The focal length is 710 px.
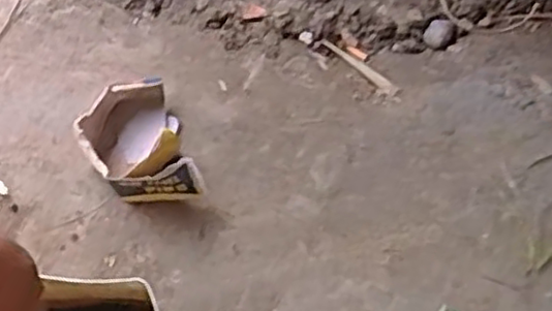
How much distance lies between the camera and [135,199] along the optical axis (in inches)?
27.49

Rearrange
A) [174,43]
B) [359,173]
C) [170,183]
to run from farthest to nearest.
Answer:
[174,43] → [359,173] → [170,183]

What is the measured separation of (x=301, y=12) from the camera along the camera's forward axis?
2.870 feet

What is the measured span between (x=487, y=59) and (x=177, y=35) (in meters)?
0.37

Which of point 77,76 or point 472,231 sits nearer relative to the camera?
point 472,231

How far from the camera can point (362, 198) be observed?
2.389 ft

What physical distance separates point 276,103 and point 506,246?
10.88 inches

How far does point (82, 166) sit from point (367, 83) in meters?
0.34

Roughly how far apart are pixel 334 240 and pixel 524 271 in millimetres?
181

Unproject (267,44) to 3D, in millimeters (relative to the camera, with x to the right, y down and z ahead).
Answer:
(-11, -133, 852)

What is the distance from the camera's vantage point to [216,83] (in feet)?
2.57

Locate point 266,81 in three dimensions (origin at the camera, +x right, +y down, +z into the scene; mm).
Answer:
(-11, -85, 807)

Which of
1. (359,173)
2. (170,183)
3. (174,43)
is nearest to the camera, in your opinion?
(170,183)

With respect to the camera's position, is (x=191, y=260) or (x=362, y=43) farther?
(x=362, y=43)

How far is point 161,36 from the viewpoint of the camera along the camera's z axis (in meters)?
0.83

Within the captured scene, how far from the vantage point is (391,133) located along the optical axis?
0.78 m

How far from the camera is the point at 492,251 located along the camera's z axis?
705mm

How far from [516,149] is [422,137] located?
99 mm

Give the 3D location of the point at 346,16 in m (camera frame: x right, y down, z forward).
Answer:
(0.087, -0.172, 0.879)

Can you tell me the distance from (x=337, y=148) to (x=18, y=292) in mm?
393

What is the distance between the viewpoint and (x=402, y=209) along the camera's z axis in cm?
72.2

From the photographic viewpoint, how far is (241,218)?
2.300ft

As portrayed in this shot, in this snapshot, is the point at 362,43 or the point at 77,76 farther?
the point at 362,43
